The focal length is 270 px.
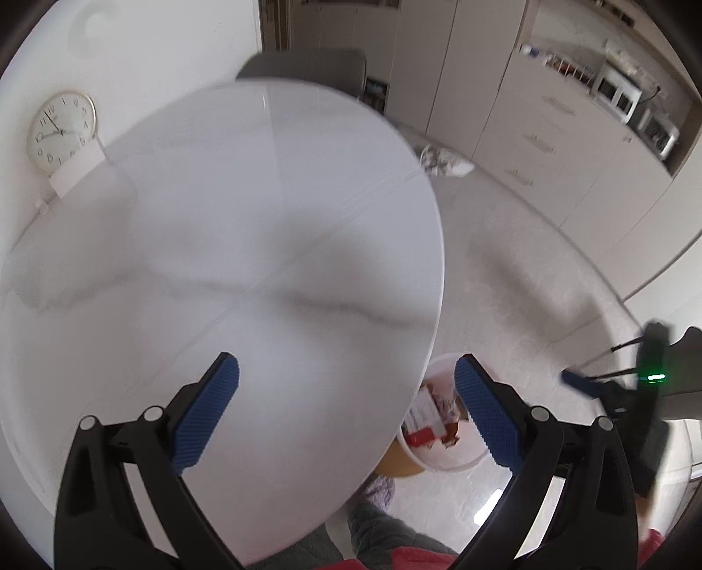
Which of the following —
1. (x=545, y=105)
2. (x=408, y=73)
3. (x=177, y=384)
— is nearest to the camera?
(x=177, y=384)

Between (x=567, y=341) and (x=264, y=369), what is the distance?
152.6 cm

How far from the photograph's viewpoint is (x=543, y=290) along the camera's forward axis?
1210 mm

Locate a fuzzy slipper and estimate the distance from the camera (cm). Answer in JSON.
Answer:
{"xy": [380, 493], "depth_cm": 74.7}

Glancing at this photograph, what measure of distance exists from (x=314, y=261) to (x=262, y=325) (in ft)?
0.35

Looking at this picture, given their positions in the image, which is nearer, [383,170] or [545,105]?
[383,170]

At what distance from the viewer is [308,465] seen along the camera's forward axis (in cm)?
23.4

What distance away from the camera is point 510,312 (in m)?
1.15

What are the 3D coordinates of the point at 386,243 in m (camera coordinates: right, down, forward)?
(0.055, -0.058, 0.364)

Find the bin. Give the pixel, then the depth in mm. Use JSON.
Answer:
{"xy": [456, 461], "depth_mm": 459}

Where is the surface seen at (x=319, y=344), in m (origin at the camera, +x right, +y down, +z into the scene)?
(-0.029, 0.066, 0.297)

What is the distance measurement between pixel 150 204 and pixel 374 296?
0.44 meters

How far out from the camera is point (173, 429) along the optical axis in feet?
0.21

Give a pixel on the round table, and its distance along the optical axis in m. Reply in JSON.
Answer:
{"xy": [220, 263], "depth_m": 0.338}

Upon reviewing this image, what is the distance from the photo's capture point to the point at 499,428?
0.223ft

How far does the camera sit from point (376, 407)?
0.27 metres

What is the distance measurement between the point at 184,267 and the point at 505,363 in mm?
1234

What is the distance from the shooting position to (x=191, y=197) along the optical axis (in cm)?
39.7

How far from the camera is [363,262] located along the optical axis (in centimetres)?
34.8

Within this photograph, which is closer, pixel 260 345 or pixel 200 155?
pixel 260 345
